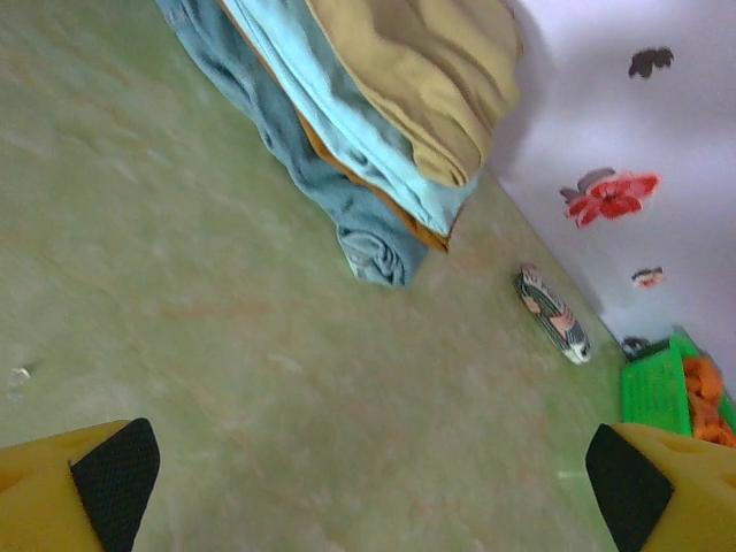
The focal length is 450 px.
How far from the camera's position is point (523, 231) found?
647 mm

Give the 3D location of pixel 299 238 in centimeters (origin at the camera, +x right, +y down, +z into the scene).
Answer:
(-5.3, -2.9, 35.2)

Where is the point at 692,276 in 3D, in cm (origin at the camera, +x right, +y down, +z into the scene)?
(47.1, 0.1, 64.8)

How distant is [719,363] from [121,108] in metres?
0.90

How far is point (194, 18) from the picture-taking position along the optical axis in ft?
1.02

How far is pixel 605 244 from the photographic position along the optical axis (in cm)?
65.8

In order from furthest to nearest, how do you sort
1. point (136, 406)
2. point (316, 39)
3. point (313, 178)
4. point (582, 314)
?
point (582, 314) > point (313, 178) > point (316, 39) > point (136, 406)

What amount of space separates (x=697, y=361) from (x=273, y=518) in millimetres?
718

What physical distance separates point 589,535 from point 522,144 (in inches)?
18.80

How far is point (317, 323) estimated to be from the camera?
1.106 ft

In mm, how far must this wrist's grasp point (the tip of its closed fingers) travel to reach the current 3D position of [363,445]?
252

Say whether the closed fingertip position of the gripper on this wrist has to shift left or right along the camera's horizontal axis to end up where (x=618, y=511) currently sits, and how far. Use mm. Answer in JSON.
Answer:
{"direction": "right", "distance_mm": 46}

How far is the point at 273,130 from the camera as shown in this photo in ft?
1.09

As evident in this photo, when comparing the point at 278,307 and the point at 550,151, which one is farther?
the point at 550,151

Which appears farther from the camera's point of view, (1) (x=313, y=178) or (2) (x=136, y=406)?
(1) (x=313, y=178)

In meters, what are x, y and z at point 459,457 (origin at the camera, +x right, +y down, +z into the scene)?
(0.081, 0.160, 0.396)

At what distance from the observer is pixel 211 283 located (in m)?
0.29

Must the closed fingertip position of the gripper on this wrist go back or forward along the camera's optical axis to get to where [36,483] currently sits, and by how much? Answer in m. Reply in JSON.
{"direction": "back", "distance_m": 0.031}

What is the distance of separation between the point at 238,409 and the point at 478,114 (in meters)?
0.27

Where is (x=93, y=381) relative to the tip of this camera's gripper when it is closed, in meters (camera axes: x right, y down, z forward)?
(-0.140, 0.024, 0.131)

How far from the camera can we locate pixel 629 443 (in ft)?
0.26

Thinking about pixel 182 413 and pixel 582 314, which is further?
pixel 582 314

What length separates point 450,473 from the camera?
15.04 inches

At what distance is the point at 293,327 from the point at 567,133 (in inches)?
17.77

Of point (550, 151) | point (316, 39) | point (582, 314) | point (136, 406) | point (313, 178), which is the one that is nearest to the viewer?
point (136, 406)

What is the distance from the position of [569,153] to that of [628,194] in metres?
0.10

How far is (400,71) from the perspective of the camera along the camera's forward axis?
30.3cm
